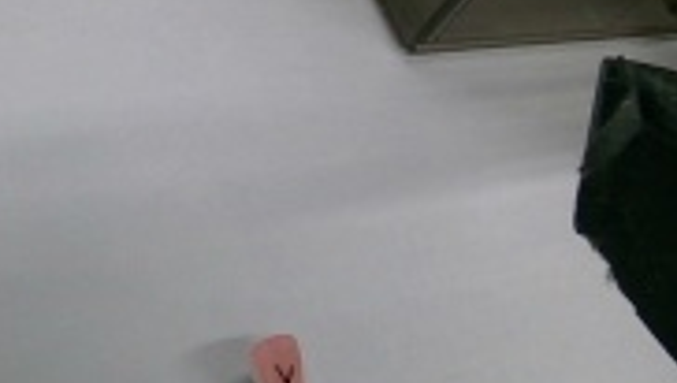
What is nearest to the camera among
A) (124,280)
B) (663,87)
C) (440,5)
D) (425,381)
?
(663,87)

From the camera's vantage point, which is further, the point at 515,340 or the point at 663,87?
the point at 515,340

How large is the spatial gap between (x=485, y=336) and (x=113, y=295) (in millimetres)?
85

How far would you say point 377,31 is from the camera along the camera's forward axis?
8.92 inches

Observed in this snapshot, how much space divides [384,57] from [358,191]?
0.05m

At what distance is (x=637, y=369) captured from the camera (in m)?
0.21

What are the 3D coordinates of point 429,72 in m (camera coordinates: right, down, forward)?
(0.025, -0.033, 0.227)

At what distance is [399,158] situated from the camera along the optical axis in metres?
0.21

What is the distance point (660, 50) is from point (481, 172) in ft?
0.35

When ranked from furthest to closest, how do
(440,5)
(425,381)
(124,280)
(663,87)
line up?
(440,5)
(425,381)
(124,280)
(663,87)

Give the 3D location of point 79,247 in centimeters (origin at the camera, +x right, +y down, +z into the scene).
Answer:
(-5.1, 1.1, 15.6)

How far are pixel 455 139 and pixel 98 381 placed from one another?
114 mm

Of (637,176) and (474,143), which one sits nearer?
(637,176)

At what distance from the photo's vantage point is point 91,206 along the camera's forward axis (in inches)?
6.34

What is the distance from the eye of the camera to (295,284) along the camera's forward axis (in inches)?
6.89

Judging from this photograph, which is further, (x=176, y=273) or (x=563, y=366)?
(x=563, y=366)

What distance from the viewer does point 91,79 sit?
0.17 m

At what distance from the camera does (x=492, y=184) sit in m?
0.22

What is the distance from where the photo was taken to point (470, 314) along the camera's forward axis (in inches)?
7.61

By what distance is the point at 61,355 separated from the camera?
14.5 centimetres

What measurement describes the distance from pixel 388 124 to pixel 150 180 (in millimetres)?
68

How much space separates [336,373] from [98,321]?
49 mm

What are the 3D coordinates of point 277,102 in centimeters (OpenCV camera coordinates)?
(-1.5, -2.2, 19.7)
